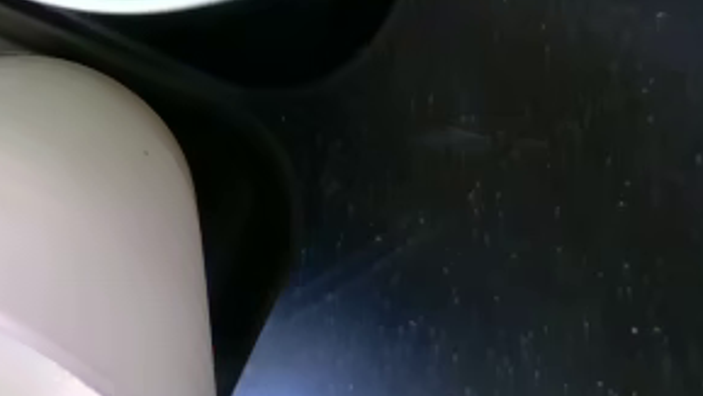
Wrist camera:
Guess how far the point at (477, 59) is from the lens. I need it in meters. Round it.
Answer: 0.16
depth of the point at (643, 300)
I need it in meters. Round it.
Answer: 0.17
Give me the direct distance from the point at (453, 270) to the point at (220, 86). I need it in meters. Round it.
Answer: 0.06
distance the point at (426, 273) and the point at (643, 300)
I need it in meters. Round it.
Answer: 0.04
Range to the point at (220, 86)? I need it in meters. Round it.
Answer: 0.16
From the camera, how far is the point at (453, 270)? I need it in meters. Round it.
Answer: 0.17
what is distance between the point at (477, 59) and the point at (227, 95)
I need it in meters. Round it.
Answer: 0.05
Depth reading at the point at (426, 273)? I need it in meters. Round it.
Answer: 0.17
